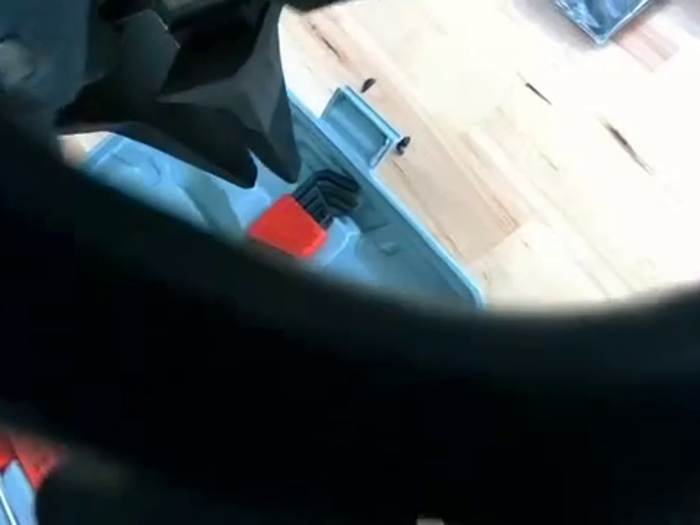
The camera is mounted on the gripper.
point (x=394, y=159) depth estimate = 0.24 m
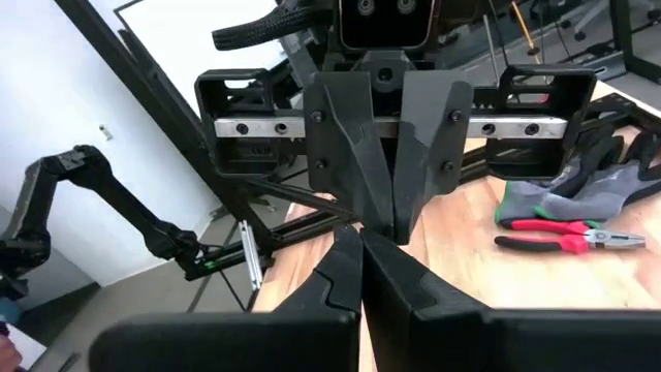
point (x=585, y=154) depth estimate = 0.49 m
